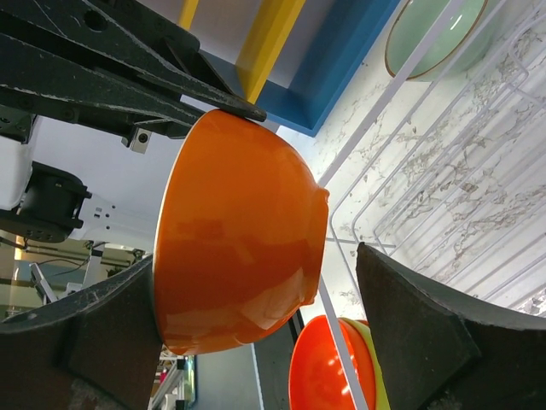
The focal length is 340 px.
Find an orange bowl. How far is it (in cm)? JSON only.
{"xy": [241, 235], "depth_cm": 11.6}
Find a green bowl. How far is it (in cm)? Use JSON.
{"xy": [418, 14], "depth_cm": 38.0}
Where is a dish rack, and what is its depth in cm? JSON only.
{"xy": [480, 190], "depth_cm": 31.1}
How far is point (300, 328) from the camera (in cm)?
50.8
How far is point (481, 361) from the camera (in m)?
0.061
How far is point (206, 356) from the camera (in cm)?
81.9
